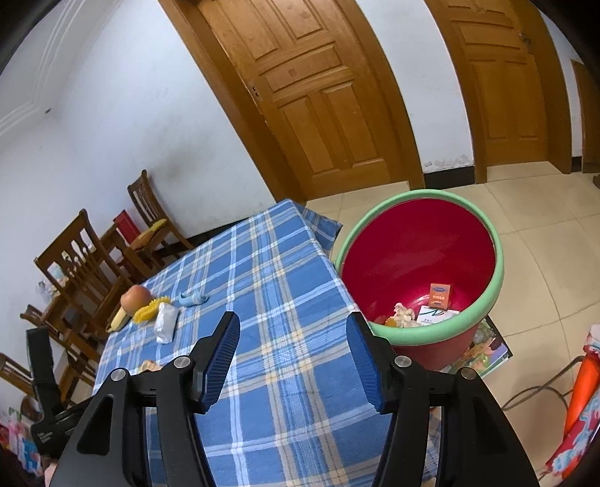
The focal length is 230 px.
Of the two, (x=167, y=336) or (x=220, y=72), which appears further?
(x=220, y=72)

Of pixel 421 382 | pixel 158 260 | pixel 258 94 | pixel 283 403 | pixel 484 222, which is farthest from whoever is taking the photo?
pixel 158 260

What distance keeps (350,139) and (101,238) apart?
1675 millimetres

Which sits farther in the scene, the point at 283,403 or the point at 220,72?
the point at 220,72

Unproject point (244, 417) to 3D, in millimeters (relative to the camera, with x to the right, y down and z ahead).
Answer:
(-51, 163, 168)

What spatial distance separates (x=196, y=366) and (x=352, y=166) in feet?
5.230

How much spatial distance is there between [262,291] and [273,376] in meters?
0.130

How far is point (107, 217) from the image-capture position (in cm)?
216.3

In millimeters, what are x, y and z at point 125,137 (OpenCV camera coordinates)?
(-1480, -933, 1415)

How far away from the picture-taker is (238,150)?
1382mm

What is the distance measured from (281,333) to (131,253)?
57.94 inches

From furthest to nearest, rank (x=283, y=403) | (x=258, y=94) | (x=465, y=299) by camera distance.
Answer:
(x=258, y=94) > (x=465, y=299) > (x=283, y=403)

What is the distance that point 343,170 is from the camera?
154.2cm

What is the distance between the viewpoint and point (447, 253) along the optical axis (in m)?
0.361

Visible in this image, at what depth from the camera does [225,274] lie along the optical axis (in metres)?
0.388

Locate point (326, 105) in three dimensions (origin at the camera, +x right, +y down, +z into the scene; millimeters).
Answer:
(171, -869, 1268)

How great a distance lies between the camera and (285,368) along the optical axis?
200 mm

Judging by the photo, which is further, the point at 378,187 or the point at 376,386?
the point at 378,187

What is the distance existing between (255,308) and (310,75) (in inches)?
56.02

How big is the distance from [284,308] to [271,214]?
27.8 centimetres

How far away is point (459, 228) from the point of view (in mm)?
304

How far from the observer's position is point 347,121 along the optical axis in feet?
4.277

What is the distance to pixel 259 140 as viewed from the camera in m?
1.347
